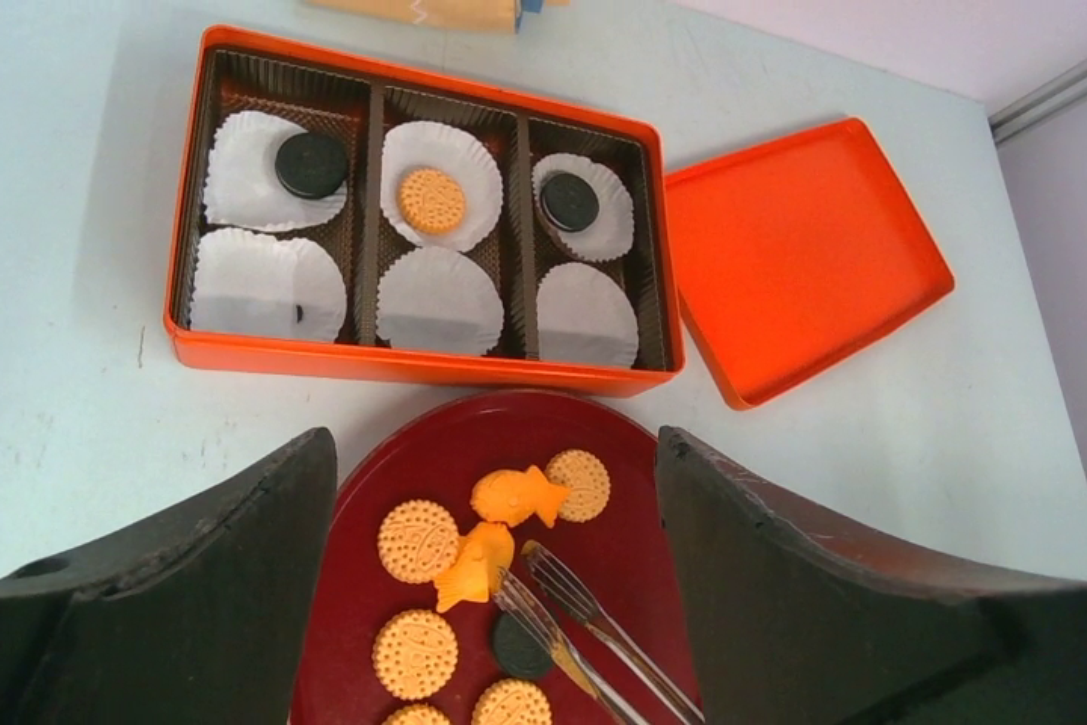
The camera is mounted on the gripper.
bigger irl out of the black cookie at [308, 154] and the orange box at [344, 94]: the orange box
direction to move the dark red plate at [505, 429] to reach the black cookie at [308, 154], left or right: left
Along the image's vertical axis, the tan cookie at [415, 642] is displaced from the orange box at [344, 94] in this direction: down.
Vertical direction in the photo, the black cookie at [308, 154] to the dark red plate at [505, 429]: down.
For it to be horizontally centred in the picture, the orange box at [344, 94] would have to travel to the right.
